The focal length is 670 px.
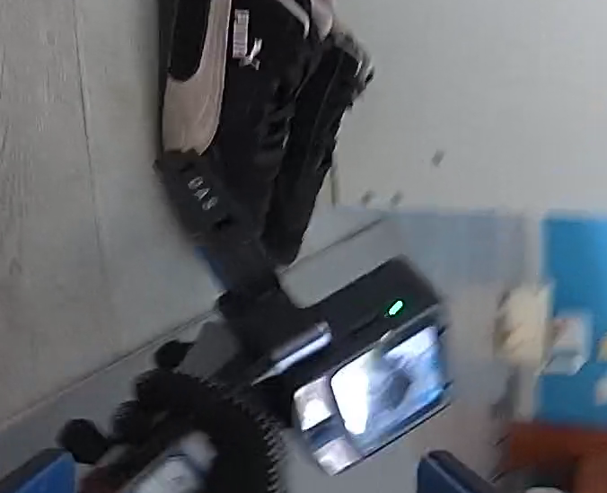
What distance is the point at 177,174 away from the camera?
32.0 centimetres

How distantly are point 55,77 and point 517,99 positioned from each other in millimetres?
436

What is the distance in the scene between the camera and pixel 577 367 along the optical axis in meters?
2.20

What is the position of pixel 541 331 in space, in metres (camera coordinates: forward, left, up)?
(1.836, -0.684, -0.236)

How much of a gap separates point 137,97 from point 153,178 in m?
0.05

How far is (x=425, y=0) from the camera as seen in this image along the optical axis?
62.2cm

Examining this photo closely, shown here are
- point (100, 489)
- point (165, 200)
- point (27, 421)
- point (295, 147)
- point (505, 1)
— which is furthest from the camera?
point (505, 1)

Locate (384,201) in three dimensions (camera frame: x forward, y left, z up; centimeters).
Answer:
(69.2, -8.4, 4.7)

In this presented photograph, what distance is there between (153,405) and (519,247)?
192.6 centimetres

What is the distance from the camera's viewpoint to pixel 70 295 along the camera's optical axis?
0.35 m

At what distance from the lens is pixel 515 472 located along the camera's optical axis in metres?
2.25

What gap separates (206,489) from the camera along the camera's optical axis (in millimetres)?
269

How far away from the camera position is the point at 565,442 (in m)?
2.20

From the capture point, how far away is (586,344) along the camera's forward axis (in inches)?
89.31

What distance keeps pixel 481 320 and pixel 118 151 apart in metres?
1.38

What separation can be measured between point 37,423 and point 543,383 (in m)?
2.31

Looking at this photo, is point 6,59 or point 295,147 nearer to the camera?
point 6,59

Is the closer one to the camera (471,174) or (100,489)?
(100,489)

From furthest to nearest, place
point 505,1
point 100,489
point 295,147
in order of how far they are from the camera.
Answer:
point 505,1, point 295,147, point 100,489

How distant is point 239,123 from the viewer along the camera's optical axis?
1.376ft

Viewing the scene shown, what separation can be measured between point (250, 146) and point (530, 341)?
1.62 m

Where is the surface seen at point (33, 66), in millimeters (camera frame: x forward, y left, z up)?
(319, 138, 95)

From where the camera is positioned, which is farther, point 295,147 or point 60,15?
point 295,147
